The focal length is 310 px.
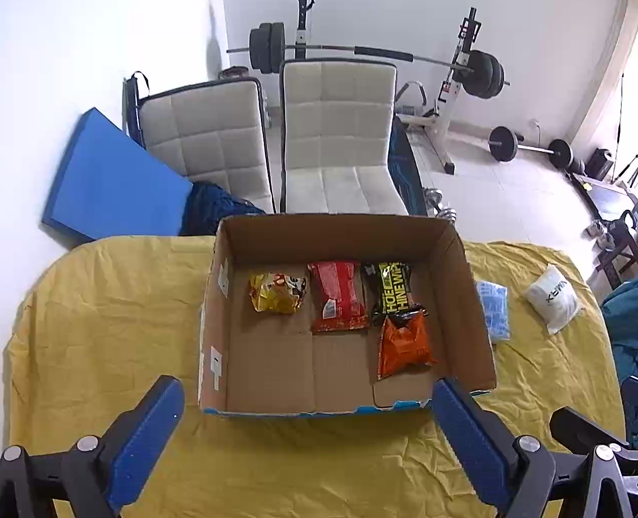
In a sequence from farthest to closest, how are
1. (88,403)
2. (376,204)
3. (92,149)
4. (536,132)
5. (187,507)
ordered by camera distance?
(536,132)
(376,204)
(92,149)
(88,403)
(187,507)

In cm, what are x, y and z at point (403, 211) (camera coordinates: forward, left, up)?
(104.4, -28.7, 16.5)

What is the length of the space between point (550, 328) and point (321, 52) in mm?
1822

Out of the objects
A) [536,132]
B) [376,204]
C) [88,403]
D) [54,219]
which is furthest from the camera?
[536,132]

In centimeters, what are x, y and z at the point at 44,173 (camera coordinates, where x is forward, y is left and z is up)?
(43.0, 53.9, 19.0)

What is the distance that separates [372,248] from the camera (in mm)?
481

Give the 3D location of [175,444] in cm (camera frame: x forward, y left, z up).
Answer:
(33.2, 18.9, -24.3)

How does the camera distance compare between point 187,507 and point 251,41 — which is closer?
point 187,507

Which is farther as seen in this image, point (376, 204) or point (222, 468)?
point (376, 204)

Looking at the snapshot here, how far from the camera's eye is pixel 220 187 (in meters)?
0.970

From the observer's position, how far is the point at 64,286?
1.397 ft

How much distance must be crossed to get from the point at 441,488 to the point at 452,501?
29mm

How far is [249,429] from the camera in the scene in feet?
1.175

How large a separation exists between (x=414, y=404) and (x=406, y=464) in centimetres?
13.3

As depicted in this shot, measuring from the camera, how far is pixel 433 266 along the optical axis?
19.23 inches

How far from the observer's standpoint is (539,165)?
7.574 feet

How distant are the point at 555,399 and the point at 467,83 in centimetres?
190.6

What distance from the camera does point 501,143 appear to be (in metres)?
2.084

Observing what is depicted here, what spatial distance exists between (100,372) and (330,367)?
1.143ft

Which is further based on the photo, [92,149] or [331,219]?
[92,149]

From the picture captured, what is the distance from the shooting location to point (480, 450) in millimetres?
70

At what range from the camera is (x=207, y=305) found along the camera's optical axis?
345mm

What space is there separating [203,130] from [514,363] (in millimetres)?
954
